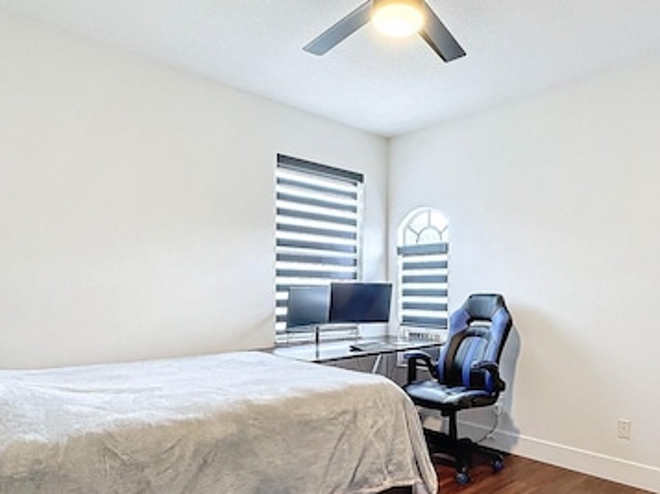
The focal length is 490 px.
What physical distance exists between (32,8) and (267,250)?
1935 millimetres

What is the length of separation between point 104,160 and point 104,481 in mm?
2150

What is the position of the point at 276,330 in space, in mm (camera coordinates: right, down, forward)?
(-401, 669, 3801)

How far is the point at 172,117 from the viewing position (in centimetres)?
341

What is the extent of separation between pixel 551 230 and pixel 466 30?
4.91 feet

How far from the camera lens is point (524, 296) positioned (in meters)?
3.53

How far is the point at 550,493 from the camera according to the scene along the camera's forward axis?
8.98 ft

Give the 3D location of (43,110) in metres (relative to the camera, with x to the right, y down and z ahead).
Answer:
(-1.57, -0.73, 2.92)

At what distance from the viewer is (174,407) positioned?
1.77 metres

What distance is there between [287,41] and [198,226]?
132 centimetres

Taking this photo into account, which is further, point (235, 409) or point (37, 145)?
point (37, 145)

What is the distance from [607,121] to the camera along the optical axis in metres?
3.19

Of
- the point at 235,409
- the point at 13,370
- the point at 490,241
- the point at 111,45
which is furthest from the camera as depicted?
the point at 490,241

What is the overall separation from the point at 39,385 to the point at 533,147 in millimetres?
3370

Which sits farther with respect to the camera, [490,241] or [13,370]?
[490,241]

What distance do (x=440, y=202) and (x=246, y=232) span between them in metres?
1.67

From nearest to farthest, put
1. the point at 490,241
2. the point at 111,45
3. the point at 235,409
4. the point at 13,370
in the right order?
the point at 235,409 < the point at 13,370 < the point at 111,45 < the point at 490,241

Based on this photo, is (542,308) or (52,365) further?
(542,308)

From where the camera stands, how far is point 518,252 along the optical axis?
11.8 feet

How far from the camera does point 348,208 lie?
14.7 feet

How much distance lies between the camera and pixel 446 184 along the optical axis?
13.7 feet

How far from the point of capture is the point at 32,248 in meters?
2.81

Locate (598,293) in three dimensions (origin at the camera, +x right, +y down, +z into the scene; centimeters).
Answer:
(181, 32, 313)
